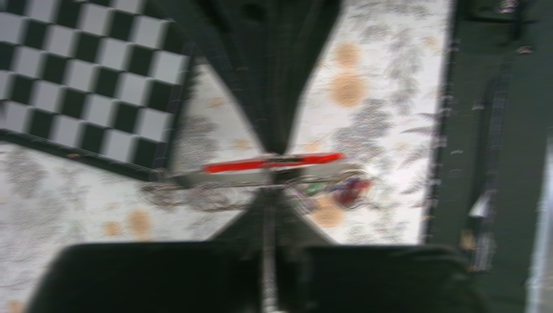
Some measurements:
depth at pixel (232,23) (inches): 3.4
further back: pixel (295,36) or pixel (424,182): pixel (424,182)
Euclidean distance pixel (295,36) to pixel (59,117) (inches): 14.4
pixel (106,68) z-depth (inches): 13.4
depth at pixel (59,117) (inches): 13.6
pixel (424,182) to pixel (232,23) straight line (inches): 12.3
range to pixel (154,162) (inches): 13.2
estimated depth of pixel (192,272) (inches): 1.2
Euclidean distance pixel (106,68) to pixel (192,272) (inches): 15.3
